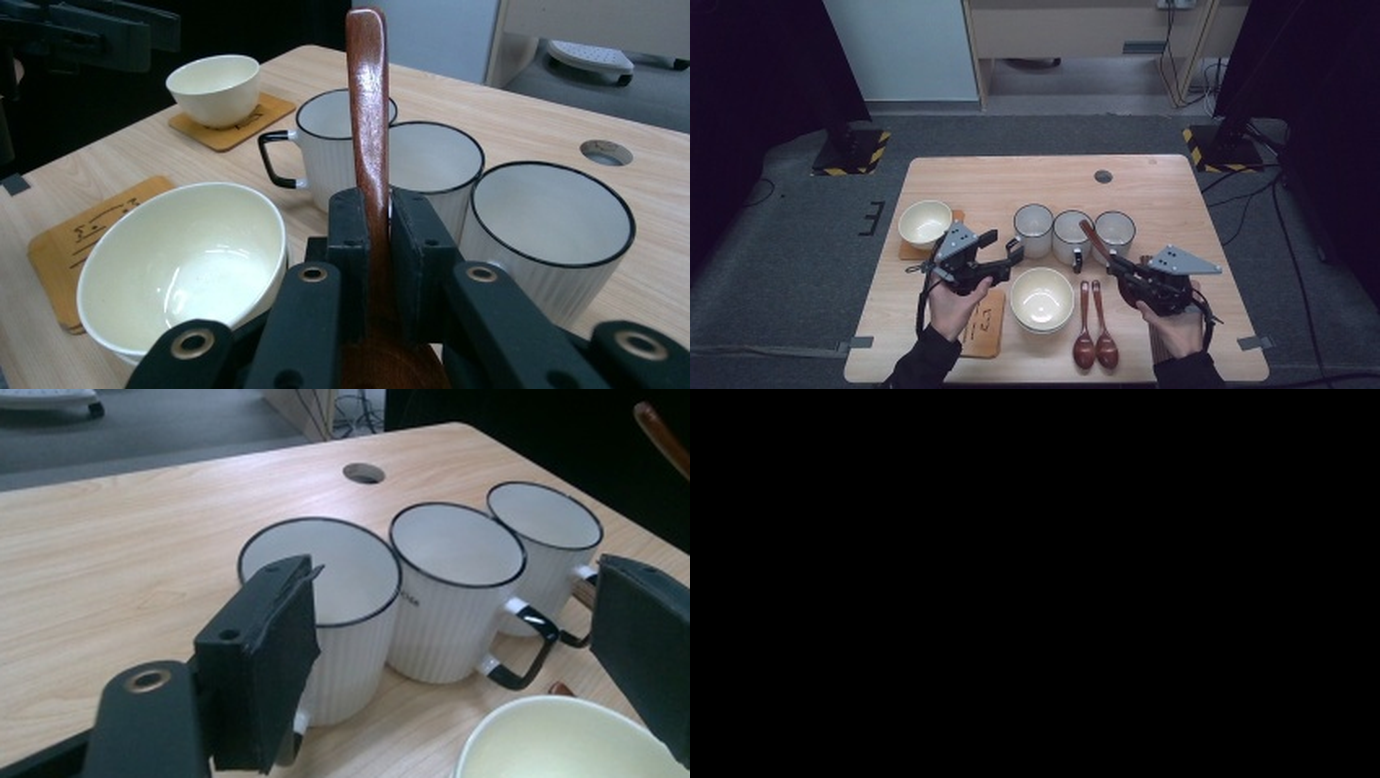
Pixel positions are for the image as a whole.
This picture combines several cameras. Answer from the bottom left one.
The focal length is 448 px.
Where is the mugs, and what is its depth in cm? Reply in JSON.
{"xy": [457, 585], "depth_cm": 24.3}
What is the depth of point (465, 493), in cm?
52.9
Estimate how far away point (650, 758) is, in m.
0.200
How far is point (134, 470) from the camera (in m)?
1.464
